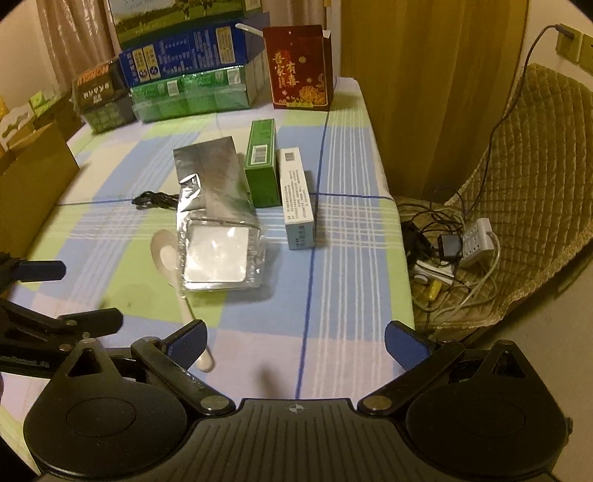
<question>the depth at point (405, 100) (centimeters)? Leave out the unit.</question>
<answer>60.7</answer>
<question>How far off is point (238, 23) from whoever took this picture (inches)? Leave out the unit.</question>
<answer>12.9</answer>
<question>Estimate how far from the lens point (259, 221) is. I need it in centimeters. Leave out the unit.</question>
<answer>30.2</answer>
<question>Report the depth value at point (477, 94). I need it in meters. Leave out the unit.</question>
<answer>0.542</answer>
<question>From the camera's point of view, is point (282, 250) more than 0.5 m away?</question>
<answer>No.</answer>
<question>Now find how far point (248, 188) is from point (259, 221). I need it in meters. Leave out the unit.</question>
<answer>0.039</answer>
